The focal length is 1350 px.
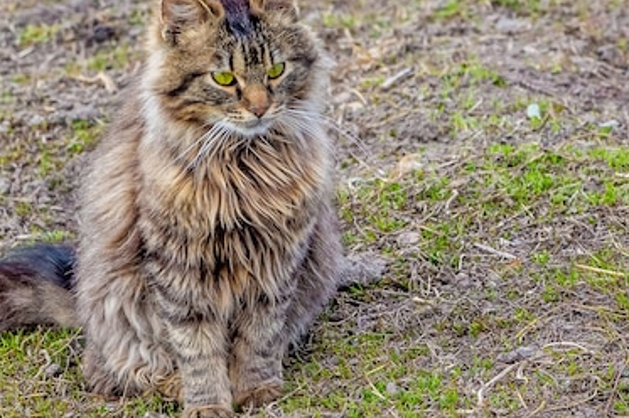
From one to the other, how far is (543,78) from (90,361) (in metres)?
2.80

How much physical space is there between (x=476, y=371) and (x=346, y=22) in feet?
10.5

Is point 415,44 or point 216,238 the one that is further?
point 415,44

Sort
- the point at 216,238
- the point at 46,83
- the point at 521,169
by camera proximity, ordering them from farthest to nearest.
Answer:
the point at 46,83
the point at 521,169
the point at 216,238

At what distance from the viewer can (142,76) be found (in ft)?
16.5

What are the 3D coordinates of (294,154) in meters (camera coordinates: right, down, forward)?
(-0.07, -0.20, 4.97)

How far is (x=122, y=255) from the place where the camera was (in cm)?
502

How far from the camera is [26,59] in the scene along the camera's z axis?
7.51 meters

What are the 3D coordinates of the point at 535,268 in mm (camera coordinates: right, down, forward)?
(884, 240, 5413)

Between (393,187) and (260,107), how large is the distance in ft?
4.84

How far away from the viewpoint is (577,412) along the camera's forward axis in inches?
177

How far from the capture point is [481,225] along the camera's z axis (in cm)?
575

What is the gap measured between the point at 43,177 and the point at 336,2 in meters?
2.30

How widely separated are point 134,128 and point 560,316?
5.80 ft

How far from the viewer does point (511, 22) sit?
7.35 meters

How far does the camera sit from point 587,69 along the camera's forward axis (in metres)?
6.81

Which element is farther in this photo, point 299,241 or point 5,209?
point 5,209

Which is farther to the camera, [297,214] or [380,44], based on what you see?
[380,44]

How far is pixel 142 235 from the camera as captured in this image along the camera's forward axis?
4927mm

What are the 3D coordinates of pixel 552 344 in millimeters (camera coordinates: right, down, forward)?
(859, 491, 4892)

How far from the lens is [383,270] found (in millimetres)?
5605

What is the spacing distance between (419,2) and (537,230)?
2.46 meters

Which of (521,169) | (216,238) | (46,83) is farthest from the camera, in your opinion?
(46,83)
